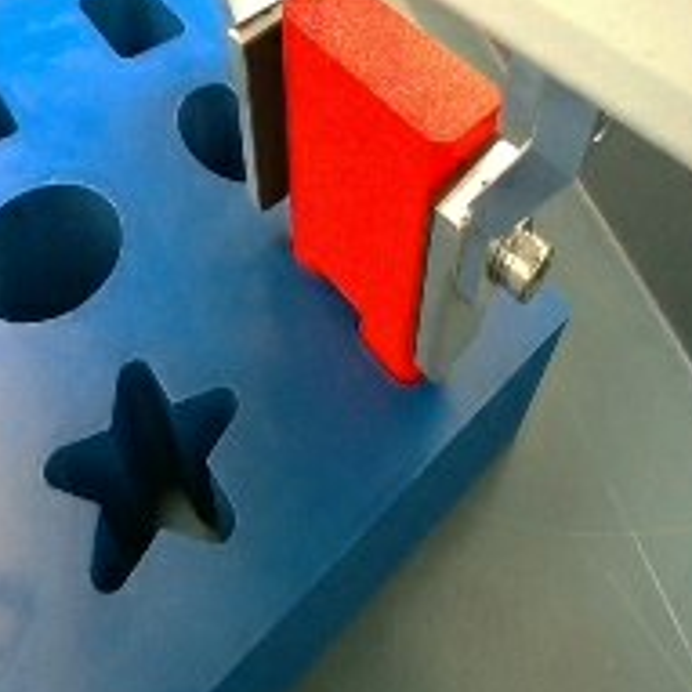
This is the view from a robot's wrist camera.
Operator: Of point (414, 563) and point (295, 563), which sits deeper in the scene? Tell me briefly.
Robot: Of point (414, 563) and point (295, 563), the one with the larger depth is point (414, 563).
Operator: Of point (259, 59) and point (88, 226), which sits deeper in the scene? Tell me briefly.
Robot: Of point (259, 59) and point (88, 226), the one with the larger depth is point (88, 226).
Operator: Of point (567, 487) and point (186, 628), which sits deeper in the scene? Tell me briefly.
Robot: Of point (567, 487) and point (186, 628), the one with the larger depth is point (567, 487).
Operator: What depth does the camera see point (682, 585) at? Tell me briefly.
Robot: Point (682, 585) sits 7 inches from the camera.
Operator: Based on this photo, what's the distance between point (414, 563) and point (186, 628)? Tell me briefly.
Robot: The vector from point (414, 563) to point (186, 628) has a length of 3 inches.
